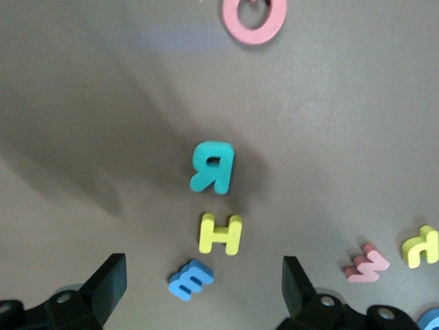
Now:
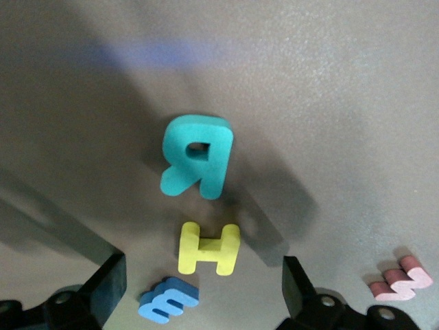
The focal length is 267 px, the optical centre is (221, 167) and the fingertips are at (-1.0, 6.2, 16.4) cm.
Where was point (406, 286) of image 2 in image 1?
[369, 268]
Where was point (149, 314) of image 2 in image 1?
[176, 291]
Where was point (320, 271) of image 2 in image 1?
[303, 258]
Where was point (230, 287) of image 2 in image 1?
[236, 266]
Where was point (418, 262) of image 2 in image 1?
[374, 247]
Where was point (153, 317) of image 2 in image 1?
[180, 294]
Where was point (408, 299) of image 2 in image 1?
[375, 280]
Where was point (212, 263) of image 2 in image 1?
[222, 244]
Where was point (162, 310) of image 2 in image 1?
[187, 287]
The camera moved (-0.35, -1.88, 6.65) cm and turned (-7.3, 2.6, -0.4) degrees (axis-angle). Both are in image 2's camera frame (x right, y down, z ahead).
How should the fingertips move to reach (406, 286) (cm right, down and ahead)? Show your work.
In image 1: (369, 268)
Lens distortion: small
Without the rotation = (369, 268) rotated by (7.3, -2.6, 0.4) degrees = (348, 230)
Parallax in x = 348 - 406 = -58 px
Pixels from centre = 348 - 221 = 127 px
Depth = (focal length * move right - pixels from centre * move ahead) / parallax = (267 * (-0.35) - 127 * 6.65) / (-58) = (-93.45 - 844.55) / (-58) = -938 / (-58) = 16.2 cm
Right of the camera: about 11.4 cm
Down from the camera: about 7.3 cm
From the fingertips = (right, down, depth) - fingertips = (11.4, 7.3, 16.2) - (-1.0, 6.2, 16.4) = (12.4, 1.1, -0.2) cm
Between the fingers? no
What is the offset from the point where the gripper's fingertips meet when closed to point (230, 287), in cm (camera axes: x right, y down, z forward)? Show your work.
In image 1: (236, 266)
Lens distortion: small
Without the rotation = (236, 266) rotated by (7.3, -2.6, 0.4) degrees = (223, 229)
Parallax in y = 229 - 287 = -58 px
Pixels from centre = 229 - 167 = 62 px
Depth = (focal length * move down - pixels from centre * move ahead) / parallax = (267 * (-1.88) - 62 * 6.65) / (-58) = (-501.96 - 412.3) / (-58) = -914.26 / (-58) = 15.8 cm
Right of the camera = (x - centre x) * depth / focal length = (230 - 221) * 15.8 / 267 = 0.5 cm
Down from the camera = (y - centre y) * depth / focal length = (287 - 167) * 15.8 / 267 = 7.1 cm
From the fingertips = (right, down, depth) - fingertips = (0.5, 7.1, 15.8) - (-1.0, 6.2, 16.4) = (1.5, 0.9, -0.6) cm
Between the fingers? yes
